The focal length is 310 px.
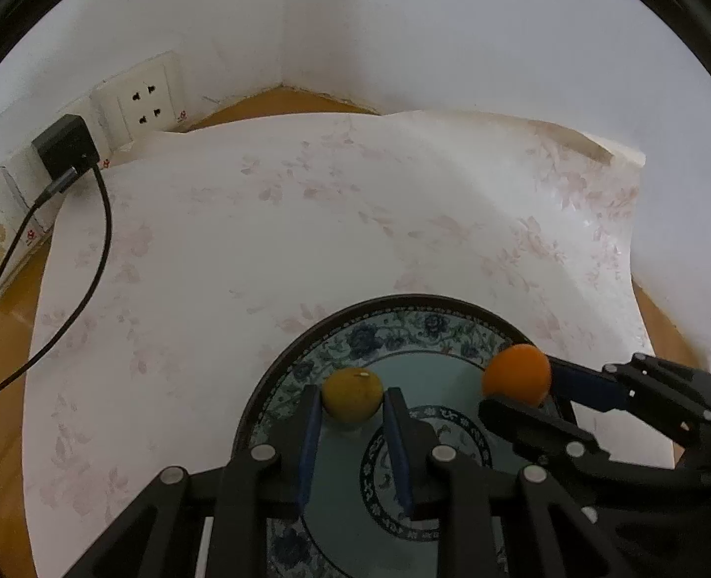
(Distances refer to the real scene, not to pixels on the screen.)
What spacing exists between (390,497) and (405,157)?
0.25 meters

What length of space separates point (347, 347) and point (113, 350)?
133mm

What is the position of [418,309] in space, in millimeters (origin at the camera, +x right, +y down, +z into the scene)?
(32, 10, 152)

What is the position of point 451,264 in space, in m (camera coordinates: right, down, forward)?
(0.064, -0.017, 0.195)

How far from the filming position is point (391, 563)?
9.2 cm

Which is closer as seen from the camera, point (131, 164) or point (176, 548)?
point (176, 548)

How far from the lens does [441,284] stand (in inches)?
7.22

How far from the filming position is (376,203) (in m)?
0.21

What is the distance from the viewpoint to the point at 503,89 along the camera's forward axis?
0.699 feet

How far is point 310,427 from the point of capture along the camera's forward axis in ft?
0.29

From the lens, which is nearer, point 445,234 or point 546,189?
point 445,234

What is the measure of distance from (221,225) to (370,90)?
24.1cm

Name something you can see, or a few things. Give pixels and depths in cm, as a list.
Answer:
- small yellow-brown fruit [352,394]: 11.0 cm

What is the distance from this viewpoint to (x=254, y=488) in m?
0.06

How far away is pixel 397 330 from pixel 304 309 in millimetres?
51

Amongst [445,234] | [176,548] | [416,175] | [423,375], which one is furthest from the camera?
[416,175]

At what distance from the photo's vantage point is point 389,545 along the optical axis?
9.7 cm

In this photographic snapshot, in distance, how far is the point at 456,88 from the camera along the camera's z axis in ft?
0.79
